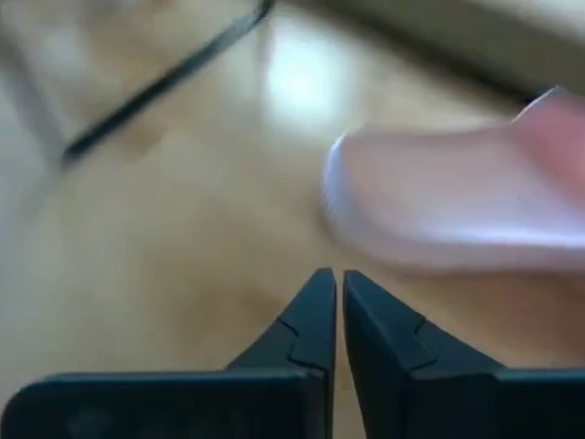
Could you estimate how far the pink slide at pixel x=495, y=183 is from the camera? From where the picture was taken, the pink slide at pixel x=495, y=183 is about 9.9 inches away.
Could you estimate how far point x=110, y=292 is from the camera? From where the picture was taken, point x=110, y=292 is about 7.7 inches away.
Could you estimate how far point x=535, y=306 is from the camera? From where the picture was taken, point x=535, y=306 is about 8.6 inches away.
Could you estimate how far point x=152, y=49 is from the camera? From where the picture was taken, point x=152, y=49 is about 11.7 inches away.
Could you estimate how far point x=367, y=360 is from the camera? From where the picture was taken, point x=367, y=360 is about 3.2 inches away.
